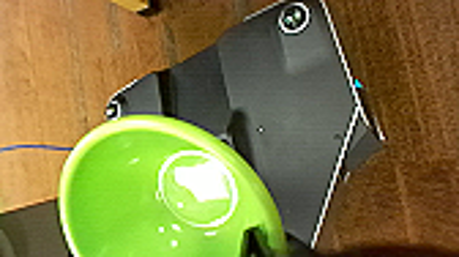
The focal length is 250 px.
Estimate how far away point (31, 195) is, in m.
1.601
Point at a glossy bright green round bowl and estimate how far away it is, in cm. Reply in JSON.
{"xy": [165, 195], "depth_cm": 17.3}
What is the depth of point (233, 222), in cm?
15.0
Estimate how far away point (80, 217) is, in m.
0.137
